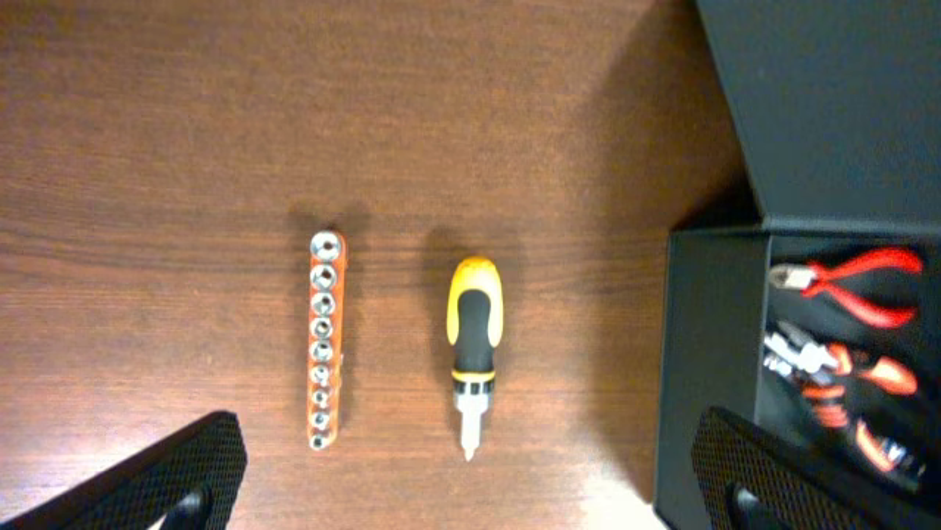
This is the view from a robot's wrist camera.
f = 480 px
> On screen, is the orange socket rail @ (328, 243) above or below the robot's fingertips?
above
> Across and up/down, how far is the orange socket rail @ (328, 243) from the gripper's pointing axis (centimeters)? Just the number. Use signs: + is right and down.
(-8, 3)
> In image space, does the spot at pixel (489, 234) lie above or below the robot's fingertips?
above
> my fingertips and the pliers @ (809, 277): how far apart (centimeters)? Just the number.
30
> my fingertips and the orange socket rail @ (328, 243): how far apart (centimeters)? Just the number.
19
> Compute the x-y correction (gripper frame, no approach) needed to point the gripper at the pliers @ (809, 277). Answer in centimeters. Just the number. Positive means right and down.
(21, 7)
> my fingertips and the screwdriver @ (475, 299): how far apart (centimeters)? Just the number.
16
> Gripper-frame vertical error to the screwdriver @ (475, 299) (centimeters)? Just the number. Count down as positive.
6
